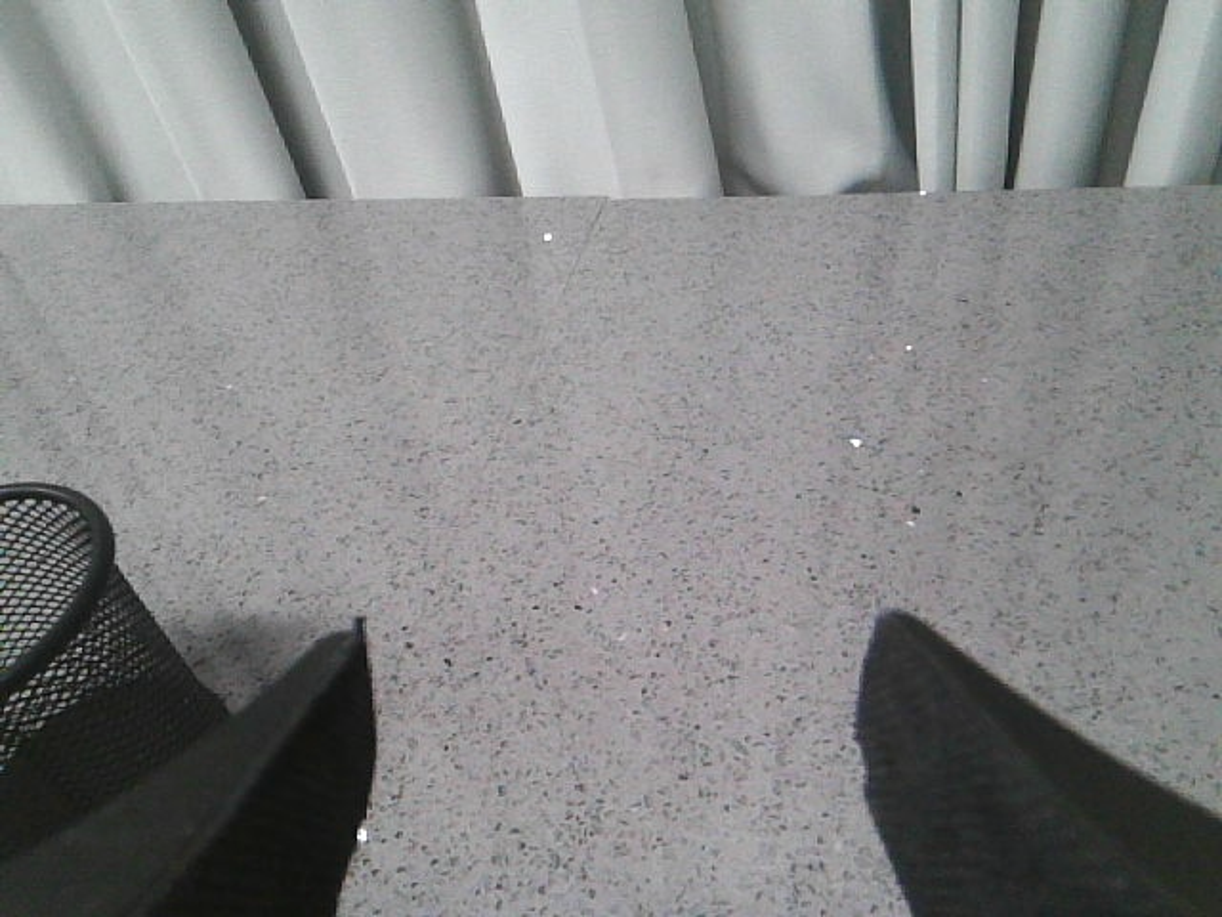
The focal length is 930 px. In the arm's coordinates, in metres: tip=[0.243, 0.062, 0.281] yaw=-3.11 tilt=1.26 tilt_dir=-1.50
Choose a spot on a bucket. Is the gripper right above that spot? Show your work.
Bucket: pixel (69, 652)
Spot straight below the gripper: below the picture
Gap right in the picture ~ -0.157 m
Gap up in the picture ~ 0.092 m
Picture right, in the arm's axes = (cos(yaw), sin(yaw)) = (cos(-3.11), sin(-3.11)) = (-1.000, -0.032)
Picture up, in the arm's axes = (-sin(yaw), cos(yaw)) = (0.032, -1.000)
Move = gap right * picture right + gap up * picture up = -0.157 * (-1.000, -0.032) + 0.092 * (0.032, -1.000) = (0.160, -0.087) m
Goal = tip + move = (0.243, 0.062) + (0.160, -0.087) = (0.403, -0.025) m
Length of the move = sqrt(0.160**2 + (-0.087)**2) = 0.182 m
Lined up (within 0.02 m)? 0.182 >= 0.02, so no
